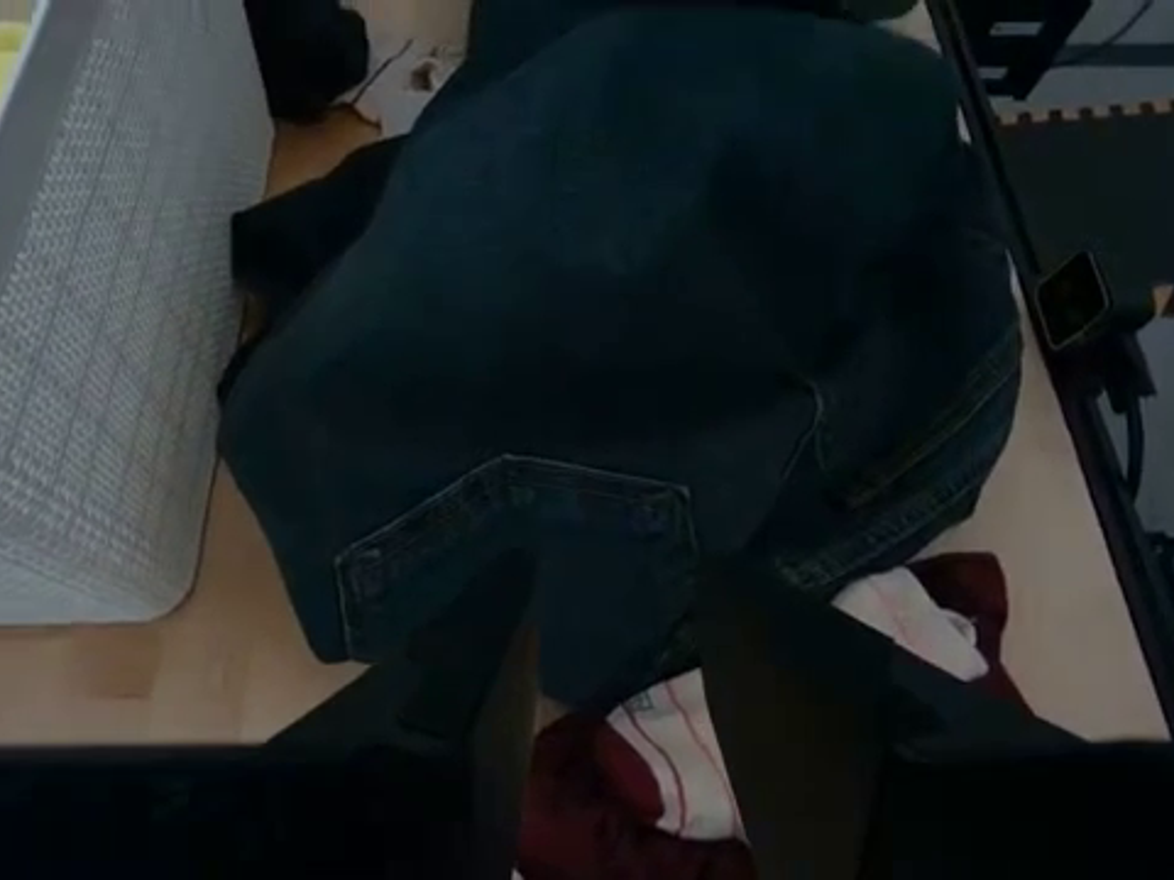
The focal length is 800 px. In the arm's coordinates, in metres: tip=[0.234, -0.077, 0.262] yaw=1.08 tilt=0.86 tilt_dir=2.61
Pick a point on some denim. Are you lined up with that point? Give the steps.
Denim: at (612, 319)
Going straight down, the gripper lands at: (545, 786)
Error right in the image ≈ 0.016 m
Error up in the image ≈ 0.127 m
Image right, in the arm's axes = (cos(yaw), sin(yaw)) = (cos(1.08), sin(1.08)) = (0.471, 0.882)
Image up, in the arm's axes = (-sin(yaw), cos(yaw)) = (-0.882, 0.471)
Move = error right × image right + error up × image up = 0.016 × (0.471, 0.882) + 0.127 × (-0.882, 0.471) = (-0.104, 0.074) m
New position = tip + move = (0.234, -0.077) + (-0.104, 0.074) = (0.130, -0.003) m
Distance to move = √((-0.104)² + 0.074²) = 0.128 m
Lined up (within 0.02 m)? 0.128 ≥ 0.02, so no
